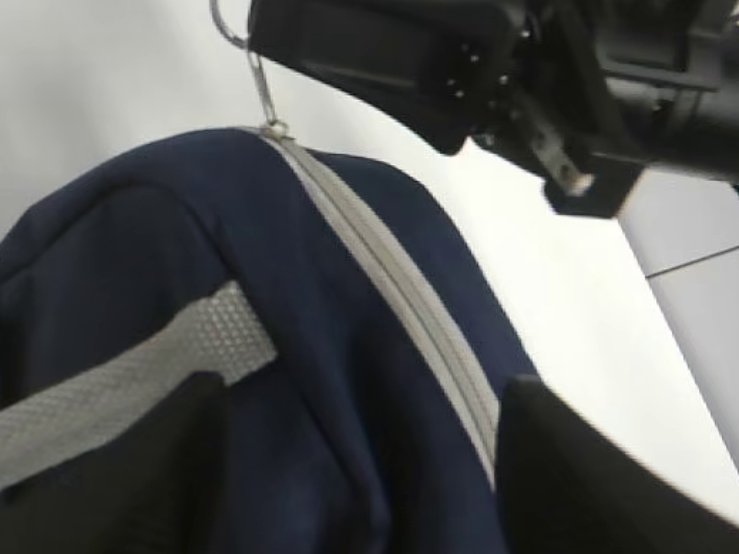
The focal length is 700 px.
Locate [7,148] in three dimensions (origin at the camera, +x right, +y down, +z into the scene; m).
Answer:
(-0.179, -0.064, 0.345)

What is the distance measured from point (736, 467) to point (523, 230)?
1.163 ft

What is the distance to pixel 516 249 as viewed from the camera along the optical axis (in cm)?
59.7

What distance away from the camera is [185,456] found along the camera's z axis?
93 millimetres

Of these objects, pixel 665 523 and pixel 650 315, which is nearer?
pixel 665 523

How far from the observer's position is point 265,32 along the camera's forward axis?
0.658 ft

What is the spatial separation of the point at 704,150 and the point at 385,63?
0.099m

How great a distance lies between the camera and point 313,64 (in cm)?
20.5

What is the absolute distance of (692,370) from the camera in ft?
2.420

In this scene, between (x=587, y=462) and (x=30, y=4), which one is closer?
(x=587, y=462)

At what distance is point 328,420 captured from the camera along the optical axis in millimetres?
133

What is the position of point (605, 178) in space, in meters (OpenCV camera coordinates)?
(0.061, -0.025, 0.182)

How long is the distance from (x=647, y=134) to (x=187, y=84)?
1.018 ft

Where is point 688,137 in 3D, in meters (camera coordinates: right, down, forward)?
(0.093, -0.041, 0.208)

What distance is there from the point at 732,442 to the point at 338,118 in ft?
1.743

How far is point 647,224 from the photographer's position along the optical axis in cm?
73.5

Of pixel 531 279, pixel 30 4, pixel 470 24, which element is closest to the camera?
pixel 470 24

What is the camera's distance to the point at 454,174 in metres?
0.579

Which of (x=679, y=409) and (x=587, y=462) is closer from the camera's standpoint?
(x=587, y=462)

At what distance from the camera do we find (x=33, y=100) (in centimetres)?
36.3

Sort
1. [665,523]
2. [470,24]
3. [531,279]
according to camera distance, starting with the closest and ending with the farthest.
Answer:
[665,523], [470,24], [531,279]

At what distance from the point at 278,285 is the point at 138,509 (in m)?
0.070

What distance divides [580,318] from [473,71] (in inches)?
18.24
